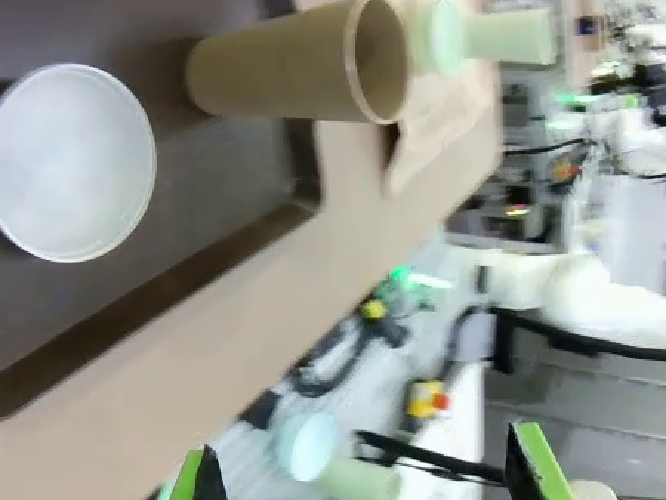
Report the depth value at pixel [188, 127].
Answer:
46 cm
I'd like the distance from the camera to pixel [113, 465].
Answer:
43 cm
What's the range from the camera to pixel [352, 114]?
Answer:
37 cm
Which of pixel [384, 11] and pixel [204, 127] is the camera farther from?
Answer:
pixel [204, 127]
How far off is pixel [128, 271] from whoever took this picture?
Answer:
42 cm
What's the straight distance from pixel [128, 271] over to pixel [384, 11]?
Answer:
29 cm
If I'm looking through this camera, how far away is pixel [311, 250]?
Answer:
70 cm
